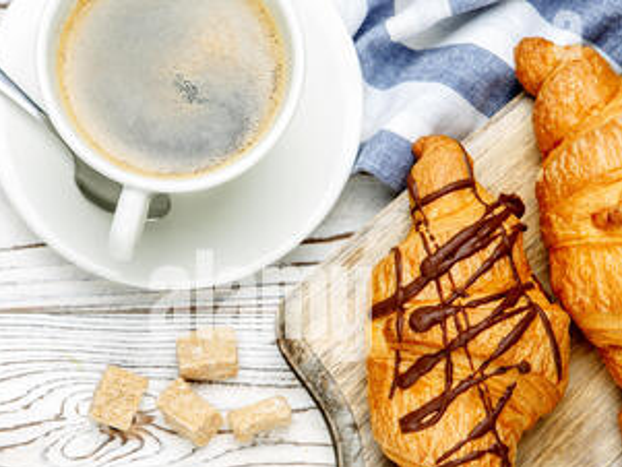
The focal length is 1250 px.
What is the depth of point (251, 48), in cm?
43.5
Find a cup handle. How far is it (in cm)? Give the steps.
Position in the image: (129, 222)
Edges: (118, 259), (137, 189)
Size in the image = √((137 − 118)² + (259 − 189)²) = 73 px
Real size ≈ 2.4 cm
Distance from the camera = focal length × real size ÷ size in the image = 1250 × 2.4 ÷ 73 = 41.1 cm
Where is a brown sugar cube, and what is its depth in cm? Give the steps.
Position in the image: (118, 397)
Edges: (106, 424), (129, 372)
Size in the image = √((129 − 106)² + (424 − 372)²) = 57 px
Real size ≈ 2.2 cm
Distance from the camera = focal length × real size ÷ size in the image = 1250 × 2.2 ÷ 57 = 48.2 cm
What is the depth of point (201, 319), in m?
0.506
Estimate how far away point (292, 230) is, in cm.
46.6
